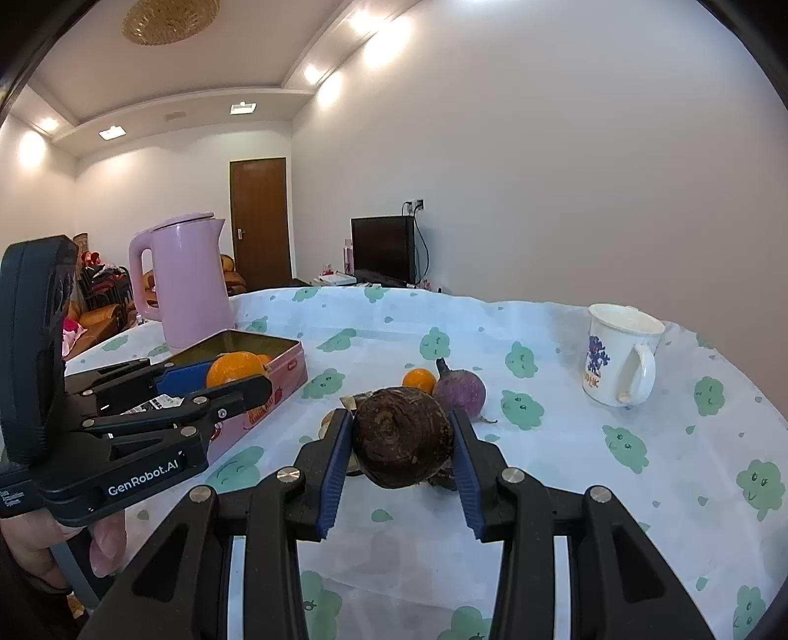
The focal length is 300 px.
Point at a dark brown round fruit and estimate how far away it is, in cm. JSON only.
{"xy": [403, 436], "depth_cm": 10.5}
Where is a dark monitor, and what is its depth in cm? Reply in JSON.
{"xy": [384, 245], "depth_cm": 202.2}
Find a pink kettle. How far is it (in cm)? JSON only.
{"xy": [195, 309], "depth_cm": 41.0}
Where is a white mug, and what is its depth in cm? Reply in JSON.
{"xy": [619, 372], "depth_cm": 25.4}
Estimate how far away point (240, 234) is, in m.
3.719
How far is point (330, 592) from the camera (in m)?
0.121
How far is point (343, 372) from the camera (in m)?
0.365
